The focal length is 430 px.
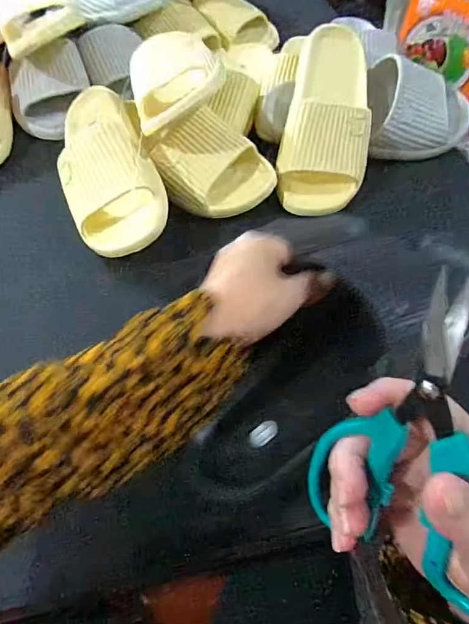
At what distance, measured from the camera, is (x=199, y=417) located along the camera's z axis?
0.871 feet

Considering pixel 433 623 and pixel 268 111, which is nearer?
pixel 433 623

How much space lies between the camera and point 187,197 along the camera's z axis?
1.567ft

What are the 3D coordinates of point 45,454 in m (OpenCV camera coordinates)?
(-0.096, 0.073, 0.215)

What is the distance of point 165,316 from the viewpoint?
0.253 m

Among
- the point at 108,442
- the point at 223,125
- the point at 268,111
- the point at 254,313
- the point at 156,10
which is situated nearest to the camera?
the point at 108,442

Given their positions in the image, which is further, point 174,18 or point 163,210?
point 174,18

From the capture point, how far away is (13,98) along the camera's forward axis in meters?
0.570

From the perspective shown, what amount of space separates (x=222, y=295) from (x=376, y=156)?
0.385 metres

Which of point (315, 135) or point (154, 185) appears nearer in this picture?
point (154, 185)

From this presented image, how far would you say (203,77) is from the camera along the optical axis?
1.458ft

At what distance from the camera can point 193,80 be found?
442mm

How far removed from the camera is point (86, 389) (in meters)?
0.223

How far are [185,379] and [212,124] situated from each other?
13.38 inches

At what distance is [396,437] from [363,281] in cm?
13.1

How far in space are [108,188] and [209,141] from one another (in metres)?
0.126

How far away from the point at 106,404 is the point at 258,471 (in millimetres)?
173

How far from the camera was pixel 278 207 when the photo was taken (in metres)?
0.506

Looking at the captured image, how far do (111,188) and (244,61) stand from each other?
353mm

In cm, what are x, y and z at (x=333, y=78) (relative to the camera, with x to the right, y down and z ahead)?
(11.8, -28.3, 52.5)

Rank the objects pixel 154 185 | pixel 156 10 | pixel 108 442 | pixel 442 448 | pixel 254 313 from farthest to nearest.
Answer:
1. pixel 156 10
2. pixel 154 185
3. pixel 254 313
4. pixel 108 442
5. pixel 442 448

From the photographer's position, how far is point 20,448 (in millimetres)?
206

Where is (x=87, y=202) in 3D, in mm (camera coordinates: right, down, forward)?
(-156, -116, 445)
